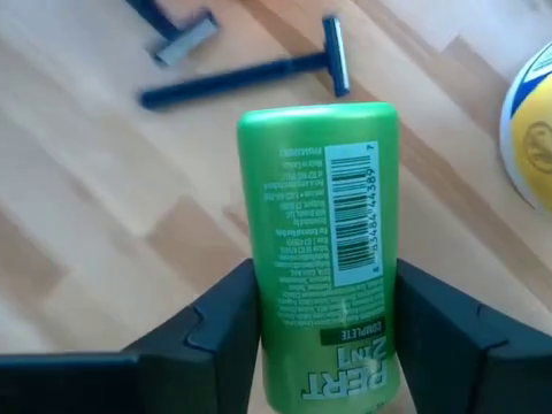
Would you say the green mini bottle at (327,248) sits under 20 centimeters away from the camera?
Yes.
